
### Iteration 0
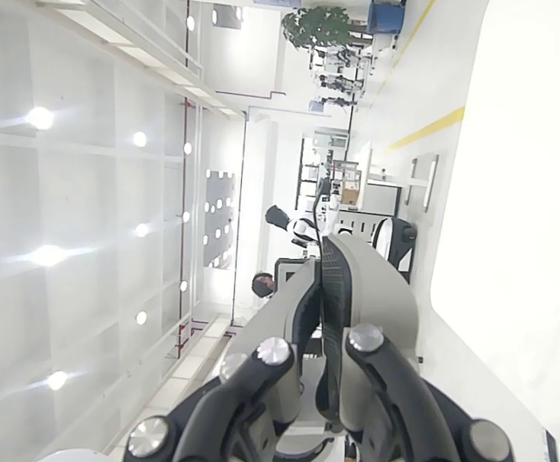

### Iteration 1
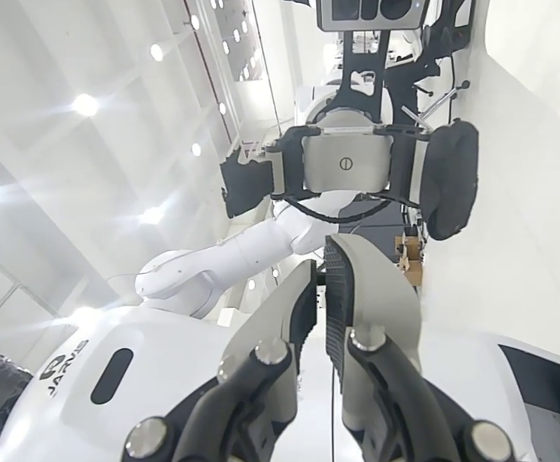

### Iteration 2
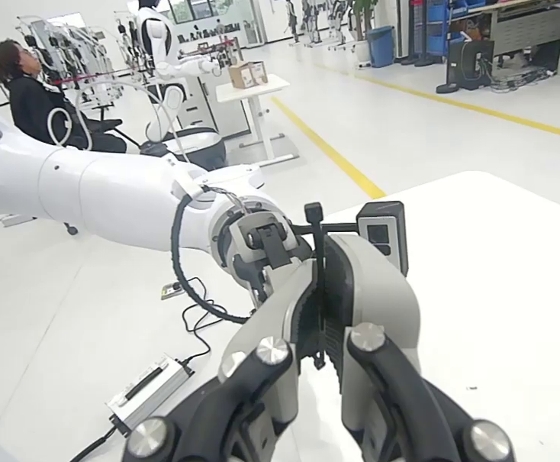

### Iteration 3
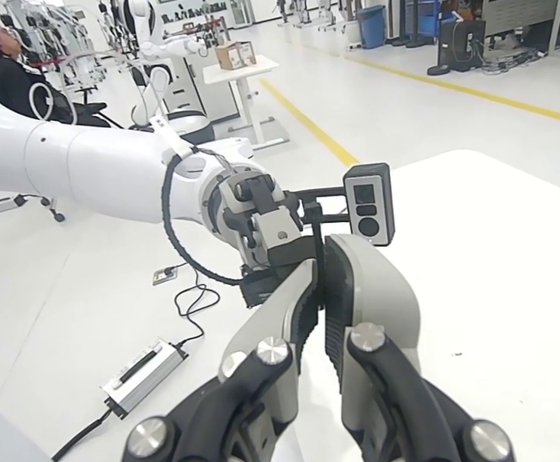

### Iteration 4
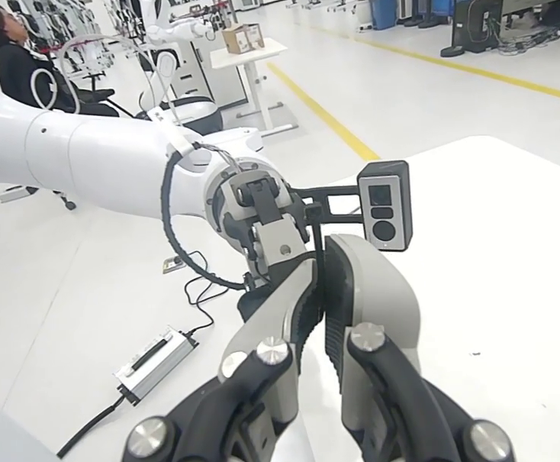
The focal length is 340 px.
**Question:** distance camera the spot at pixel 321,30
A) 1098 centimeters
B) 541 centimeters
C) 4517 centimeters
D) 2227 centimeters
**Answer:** B

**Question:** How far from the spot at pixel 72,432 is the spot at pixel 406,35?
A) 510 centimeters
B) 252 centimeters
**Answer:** A

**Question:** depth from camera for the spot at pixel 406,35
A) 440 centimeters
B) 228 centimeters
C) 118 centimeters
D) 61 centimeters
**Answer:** A

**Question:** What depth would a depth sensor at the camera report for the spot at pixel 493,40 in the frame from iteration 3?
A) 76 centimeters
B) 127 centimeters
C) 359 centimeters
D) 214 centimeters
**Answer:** C

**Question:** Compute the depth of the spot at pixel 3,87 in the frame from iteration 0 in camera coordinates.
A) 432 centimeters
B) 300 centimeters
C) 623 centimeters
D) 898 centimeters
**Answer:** A

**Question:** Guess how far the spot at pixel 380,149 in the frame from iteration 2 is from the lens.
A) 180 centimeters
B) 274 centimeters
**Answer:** B

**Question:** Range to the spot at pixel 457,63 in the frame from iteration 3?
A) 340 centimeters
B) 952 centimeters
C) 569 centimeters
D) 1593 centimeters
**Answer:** A

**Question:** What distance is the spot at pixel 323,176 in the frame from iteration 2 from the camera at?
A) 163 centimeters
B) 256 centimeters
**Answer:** B

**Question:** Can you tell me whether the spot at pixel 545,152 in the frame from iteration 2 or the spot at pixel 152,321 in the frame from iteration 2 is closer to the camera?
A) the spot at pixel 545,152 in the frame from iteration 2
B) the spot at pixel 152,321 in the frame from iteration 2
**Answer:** B

